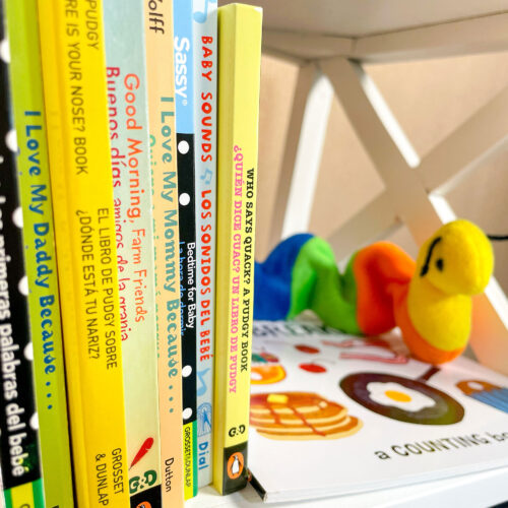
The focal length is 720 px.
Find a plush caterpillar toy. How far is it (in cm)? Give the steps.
Location: (382, 287)
Endpoints: (256, 284), (484, 289)
Apparent span = √((484 − 256)² + (289 − 284)²) = 228 px
Real span ≈ 11.0 cm
Depth = focal length × real span / apparent span = 720 × 11.0 / 228 = 34.7 cm
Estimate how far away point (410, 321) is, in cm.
32.9
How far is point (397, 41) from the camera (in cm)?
33.2
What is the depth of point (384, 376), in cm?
31.4
